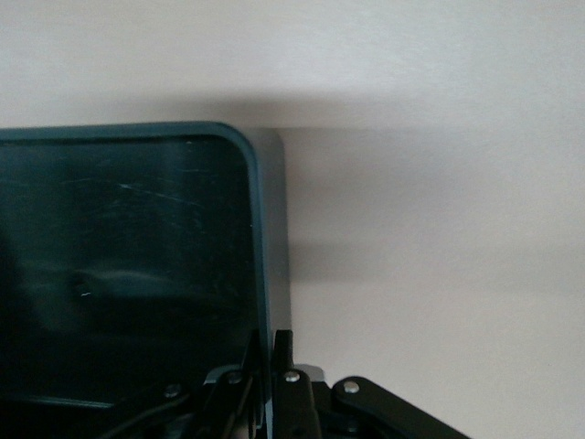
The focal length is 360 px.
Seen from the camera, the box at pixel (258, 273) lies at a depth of fourteen centimetres.
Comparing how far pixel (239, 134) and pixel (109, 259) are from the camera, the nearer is pixel (239, 134).
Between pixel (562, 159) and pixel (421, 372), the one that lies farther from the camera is pixel (421, 372).
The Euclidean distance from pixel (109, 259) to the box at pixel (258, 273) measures sixteen centimetres.
